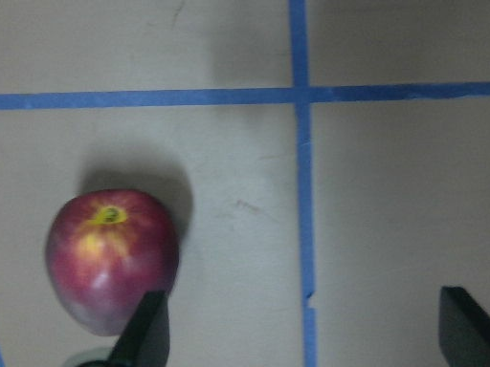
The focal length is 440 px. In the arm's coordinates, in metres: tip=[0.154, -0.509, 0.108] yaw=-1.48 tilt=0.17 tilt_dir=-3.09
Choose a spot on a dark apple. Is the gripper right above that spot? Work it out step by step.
Dark apple: pixel (111, 261)
Going straight down, the gripper lands at: (288, 178)
Gap right in the image ≈ -0.098 m
Gap up in the image ≈ -0.029 m
Image right, in the arm's axes = (cos(yaw), sin(yaw)) = (cos(-1.48), sin(-1.48)) = (0.091, -0.996)
Image up, in the arm's axes = (-sin(yaw), cos(yaw)) = (0.996, 0.091)
Move = gap right * image right + gap up * image up = -0.098 * (0.091, -0.996) + (-0.029) * (0.996, 0.091) = (-0.038, 0.095) m
Target = tip + move = (0.154, -0.509) + (-0.038, 0.095) = (0.116, -0.414) m
Distance to move = sqrt((-0.038)^2 + 0.095^2) = 0.102 m
Lined up (within 0.02 m)? 0.102 >= 0.02, so no
